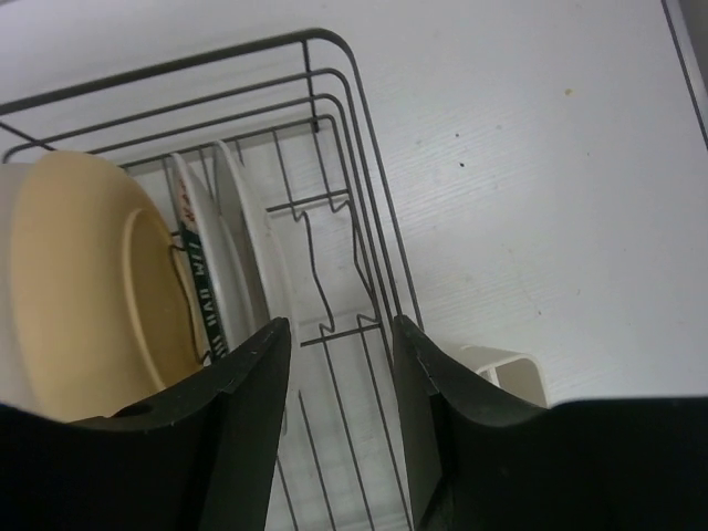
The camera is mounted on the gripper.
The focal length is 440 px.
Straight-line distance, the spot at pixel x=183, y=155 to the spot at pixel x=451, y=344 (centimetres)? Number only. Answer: 27.2
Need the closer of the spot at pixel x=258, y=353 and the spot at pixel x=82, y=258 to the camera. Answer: spot at pixel x=258, y=353
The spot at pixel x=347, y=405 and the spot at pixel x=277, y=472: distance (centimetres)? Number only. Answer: 8.3
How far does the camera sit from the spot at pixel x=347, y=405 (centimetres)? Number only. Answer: 36.7
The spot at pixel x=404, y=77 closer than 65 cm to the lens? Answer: Yes.
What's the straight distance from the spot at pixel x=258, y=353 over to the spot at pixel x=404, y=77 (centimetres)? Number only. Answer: 31.6
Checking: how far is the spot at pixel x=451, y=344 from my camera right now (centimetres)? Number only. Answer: 36.7
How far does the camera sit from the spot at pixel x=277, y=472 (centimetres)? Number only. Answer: 36.7
